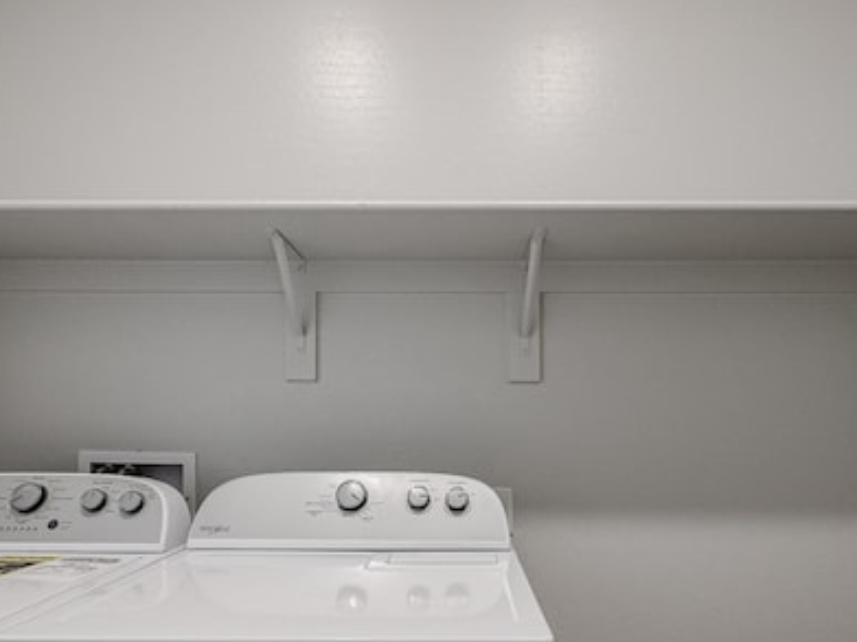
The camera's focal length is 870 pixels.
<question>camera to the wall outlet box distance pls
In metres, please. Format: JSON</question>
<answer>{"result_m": 1.8}</answer>
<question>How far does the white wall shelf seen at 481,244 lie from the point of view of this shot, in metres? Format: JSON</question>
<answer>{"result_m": 1.7}</answer>
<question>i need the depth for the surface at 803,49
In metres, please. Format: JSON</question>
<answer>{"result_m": 1.8}</answer>
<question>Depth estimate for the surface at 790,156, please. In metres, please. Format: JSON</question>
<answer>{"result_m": 1.8}</answer>
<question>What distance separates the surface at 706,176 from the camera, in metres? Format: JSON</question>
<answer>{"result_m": 1.8}</answer>
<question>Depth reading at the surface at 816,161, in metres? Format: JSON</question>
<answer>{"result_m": 1.8}</answer>
